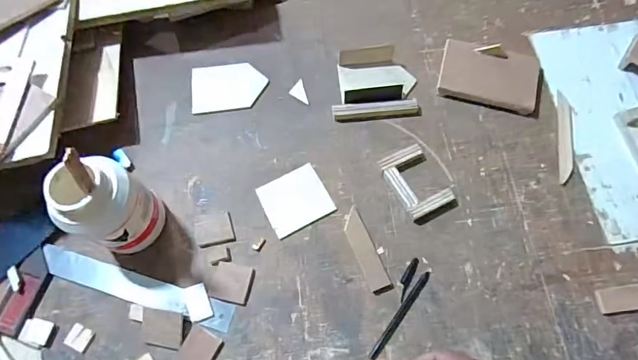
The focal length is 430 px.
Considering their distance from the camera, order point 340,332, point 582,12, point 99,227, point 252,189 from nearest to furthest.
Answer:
point 99,227
point 340,332
point 252,189
point 582,12

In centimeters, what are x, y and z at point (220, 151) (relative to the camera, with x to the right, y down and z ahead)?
(-15.3, -4.3, 66.1)

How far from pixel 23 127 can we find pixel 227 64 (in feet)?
1.004

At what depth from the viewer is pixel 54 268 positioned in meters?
0.596

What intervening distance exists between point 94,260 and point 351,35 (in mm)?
530

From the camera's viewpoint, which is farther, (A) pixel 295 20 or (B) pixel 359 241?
(A) pixel 295 20

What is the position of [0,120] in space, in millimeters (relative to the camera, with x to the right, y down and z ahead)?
(-398, -74, 535)

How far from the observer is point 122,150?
65.4 cm

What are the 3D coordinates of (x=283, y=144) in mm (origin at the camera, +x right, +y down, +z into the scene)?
(-55, -56, 660)

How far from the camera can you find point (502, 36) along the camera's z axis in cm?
71.2

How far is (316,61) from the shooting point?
710 millimetres

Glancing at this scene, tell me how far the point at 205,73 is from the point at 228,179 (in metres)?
0.193

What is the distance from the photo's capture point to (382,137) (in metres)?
0.651

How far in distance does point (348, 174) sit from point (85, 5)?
481 millimetres

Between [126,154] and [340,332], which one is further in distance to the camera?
[126,154]

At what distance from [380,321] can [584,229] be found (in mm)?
320

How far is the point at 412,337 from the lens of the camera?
558 mm

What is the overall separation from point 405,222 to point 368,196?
0.065 m

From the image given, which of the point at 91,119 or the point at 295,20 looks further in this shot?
the point at 295,20

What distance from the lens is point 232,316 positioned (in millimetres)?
574

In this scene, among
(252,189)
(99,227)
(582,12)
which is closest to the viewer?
(99,227)

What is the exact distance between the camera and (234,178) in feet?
2.105

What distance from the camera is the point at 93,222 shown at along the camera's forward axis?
19.49 inches
